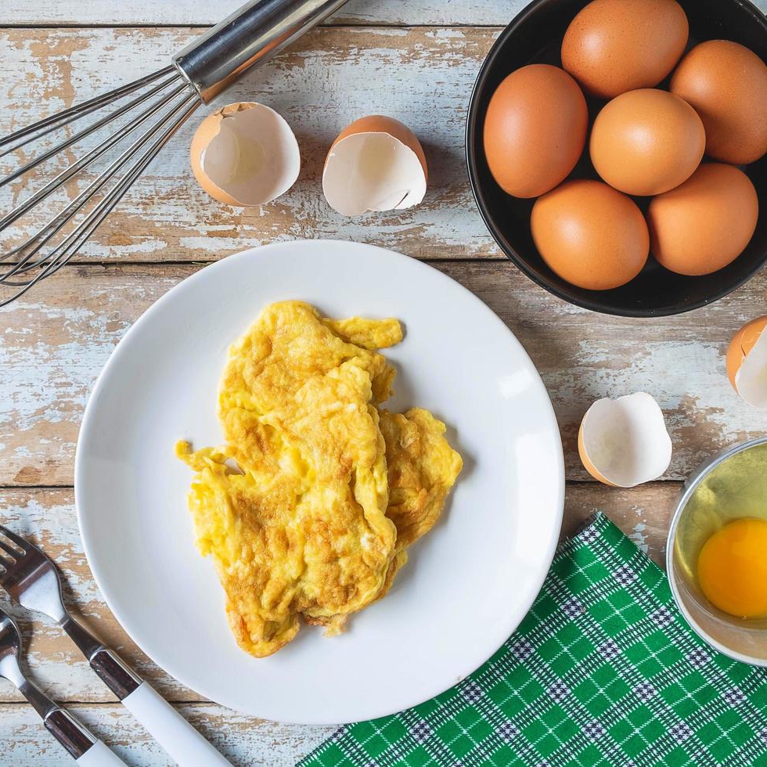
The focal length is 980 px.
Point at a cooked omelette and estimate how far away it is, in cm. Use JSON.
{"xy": [311, 474], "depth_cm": 42.7}
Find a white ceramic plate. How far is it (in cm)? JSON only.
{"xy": [438, 568], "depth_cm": 44.5}
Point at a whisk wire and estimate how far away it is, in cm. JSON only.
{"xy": [37, 250], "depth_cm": 41.9}
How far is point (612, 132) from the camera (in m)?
0.378
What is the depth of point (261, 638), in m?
0.428
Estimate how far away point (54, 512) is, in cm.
45.9
